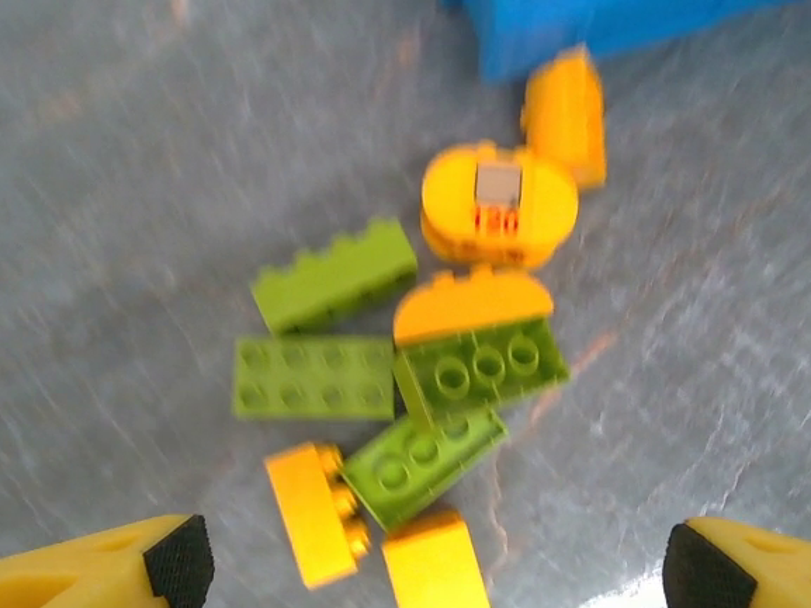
Compared with the fingertips, the legos at (453, 379) sits off to the side by 5 mm to the right.
Ignoring sideways offset, the legos at (453, 379) is ahead of the fingertips along the tool axis by 112 mm.
